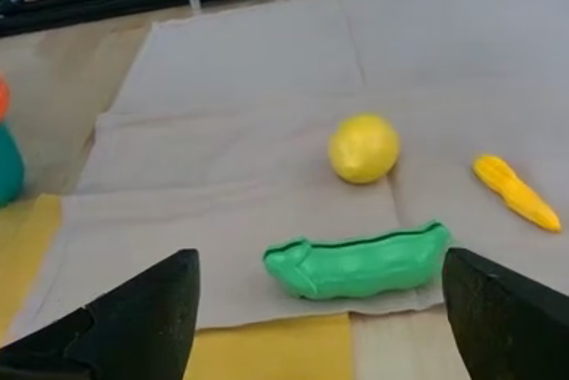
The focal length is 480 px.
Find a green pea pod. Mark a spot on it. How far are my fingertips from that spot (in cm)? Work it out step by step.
Where the fingertips would meet: at (319, 275), depth ≈ 11.0 cm
Green pea pod: at (361, 266), depth ≈ 23.6 cm
Forward = object depth - fingertip depth = 23.6 - 11.0 = 12.6 cm
Right of the fingertips ≈ 3.2 cm
Down from the fingertips ≈ 1.8 cm
Straight-line distance = √(forward² + right² + down²) = √(12.6² + 3.2² + 1.8²) = 13.1 cm
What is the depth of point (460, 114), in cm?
35.1
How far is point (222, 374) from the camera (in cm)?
23.0
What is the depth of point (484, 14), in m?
0.463
